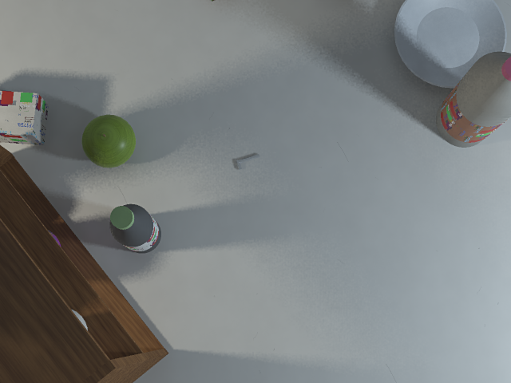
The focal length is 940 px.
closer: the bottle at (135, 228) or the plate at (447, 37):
bottle
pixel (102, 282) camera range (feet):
4.8
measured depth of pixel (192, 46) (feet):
5.0
